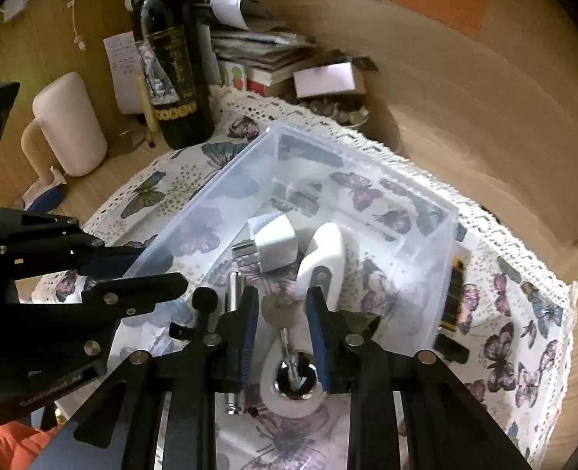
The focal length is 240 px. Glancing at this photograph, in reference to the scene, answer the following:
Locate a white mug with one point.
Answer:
(72, 125)

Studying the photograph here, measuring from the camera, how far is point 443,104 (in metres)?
0.23

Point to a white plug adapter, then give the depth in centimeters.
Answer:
(275, 243), 16.4 centimeters

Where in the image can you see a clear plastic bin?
(209,208)

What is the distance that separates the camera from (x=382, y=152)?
238 millimetres

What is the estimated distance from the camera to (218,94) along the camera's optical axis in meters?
0.26

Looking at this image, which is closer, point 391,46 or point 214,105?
point 391,46

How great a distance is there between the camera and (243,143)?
0.856ft

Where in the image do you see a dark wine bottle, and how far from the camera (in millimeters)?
[173,75], 195 millimeters

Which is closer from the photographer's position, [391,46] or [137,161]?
[391,46]

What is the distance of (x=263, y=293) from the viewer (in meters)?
0.18

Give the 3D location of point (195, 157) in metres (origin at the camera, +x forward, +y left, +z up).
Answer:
(0.254, 0.107, 0.090)

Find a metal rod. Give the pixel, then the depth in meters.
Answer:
(232,290), 0.170 meters

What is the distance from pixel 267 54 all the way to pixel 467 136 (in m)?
0.27

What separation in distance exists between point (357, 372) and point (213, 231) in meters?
0.17

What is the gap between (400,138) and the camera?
0.981 ft

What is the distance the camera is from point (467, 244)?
0.726ft

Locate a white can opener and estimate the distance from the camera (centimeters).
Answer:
(326,254), 18.0 centimeters

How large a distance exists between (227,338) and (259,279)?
0.11 metres

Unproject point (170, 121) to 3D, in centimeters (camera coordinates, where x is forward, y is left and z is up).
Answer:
(24.2, 14.1, 13.8)

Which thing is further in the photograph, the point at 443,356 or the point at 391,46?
the point at 391,46

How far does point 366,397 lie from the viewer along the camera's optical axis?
51 mm

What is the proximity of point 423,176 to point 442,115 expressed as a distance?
101 mm
